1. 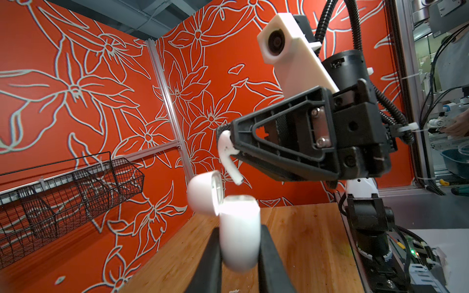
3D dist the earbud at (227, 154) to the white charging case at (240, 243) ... 4.7cm
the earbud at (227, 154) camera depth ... 10.4cm
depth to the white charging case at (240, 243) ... 7.2cm
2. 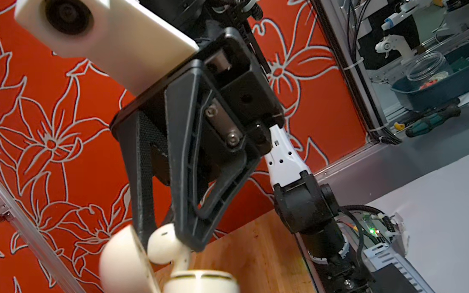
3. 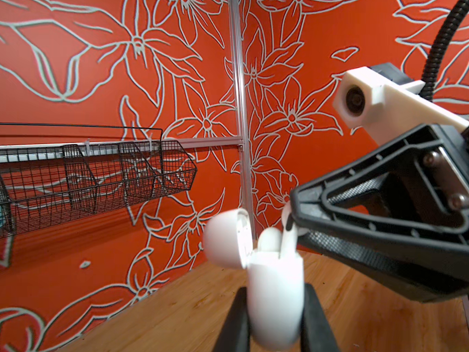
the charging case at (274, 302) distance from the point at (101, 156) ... 64.6cm
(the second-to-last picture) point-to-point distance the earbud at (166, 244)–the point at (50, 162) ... 85.2cm
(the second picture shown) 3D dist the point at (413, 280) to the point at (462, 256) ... 6.7cm
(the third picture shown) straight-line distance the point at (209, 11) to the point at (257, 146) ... 50.3cm
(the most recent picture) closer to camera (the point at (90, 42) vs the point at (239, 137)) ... the point at (90, 42)
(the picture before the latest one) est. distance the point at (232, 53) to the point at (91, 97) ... 71.0cm
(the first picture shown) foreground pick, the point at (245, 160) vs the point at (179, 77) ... the point at (245, 160)
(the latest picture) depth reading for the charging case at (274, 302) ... 7.4cm
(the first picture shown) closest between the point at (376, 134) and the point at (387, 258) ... the point at (376, 134)
